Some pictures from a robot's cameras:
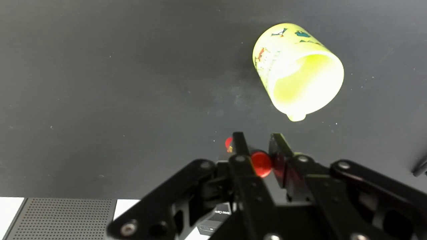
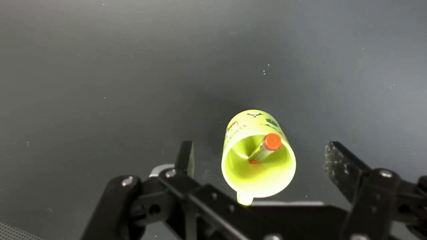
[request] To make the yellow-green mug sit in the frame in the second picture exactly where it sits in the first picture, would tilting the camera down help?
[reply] yes
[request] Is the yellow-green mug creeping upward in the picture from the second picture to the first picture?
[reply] yes
